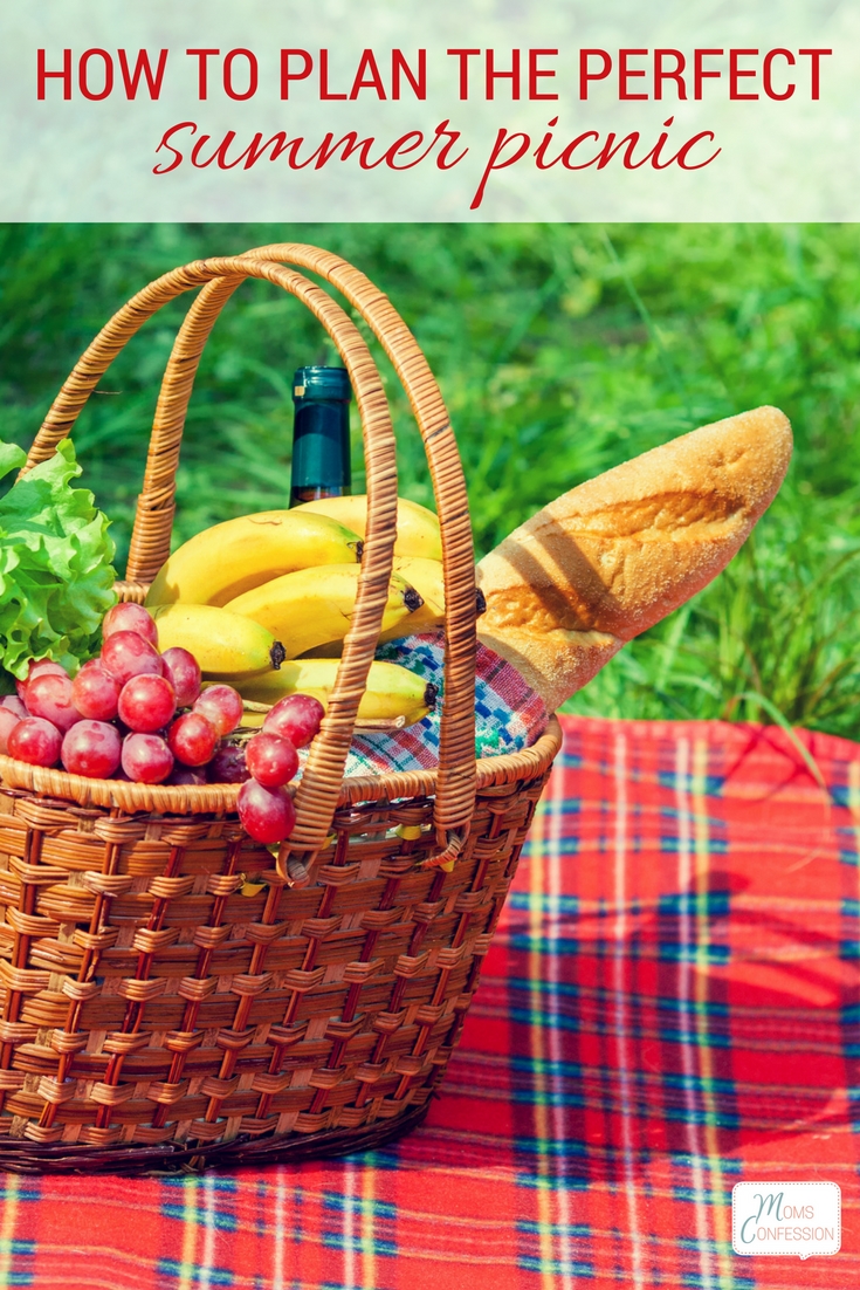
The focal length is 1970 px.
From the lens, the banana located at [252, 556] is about 38 inches away.
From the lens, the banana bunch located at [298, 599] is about 37 inches away.
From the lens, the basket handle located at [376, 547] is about 33 inches away.
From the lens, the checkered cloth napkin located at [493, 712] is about 37 inches away.
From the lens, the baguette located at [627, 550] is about 41 inches away.
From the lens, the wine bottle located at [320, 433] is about 40 inches away.
